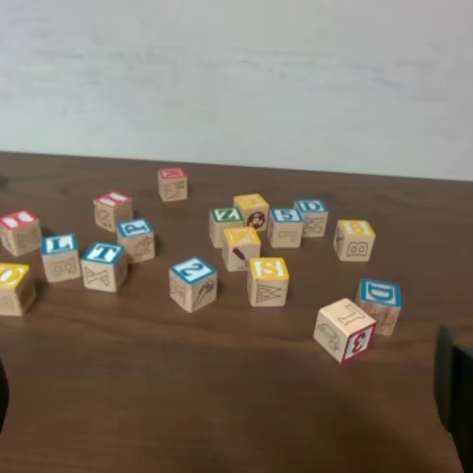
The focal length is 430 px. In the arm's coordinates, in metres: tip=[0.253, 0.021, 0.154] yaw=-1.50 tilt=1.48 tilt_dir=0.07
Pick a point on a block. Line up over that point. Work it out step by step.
Block: pixel (343, 334)
Going straight down, the gripper lands: below the image
Error right in the image ≈ 0.087 m
Error up in the image ≈ 0.156 m
Image right, in the arm's axes = (cos(yaw), sin(yaw)) = (cos(-1.50), sin(-1.50)) = (0.071, -0.997)
Image up, in the arm's axes = (-sin(yaw), cos(yaw)) = (0.997, 0.071)
Move = error right · image right + error up · image up = 0.087 · (0.071, -0.997) + 0.156 · (0.997, 0.071) = (0.162, -0.076) m
Target = tip + move = (0.253, 0.021) + (0.162, -0.076) = (0.415, -0.055) m
Distance to move = √(0.162² + (-0.076)²) = 0.179 m
Lined up to begin with (within 0.02 m)? 0.179 ≥ 0.02, so no
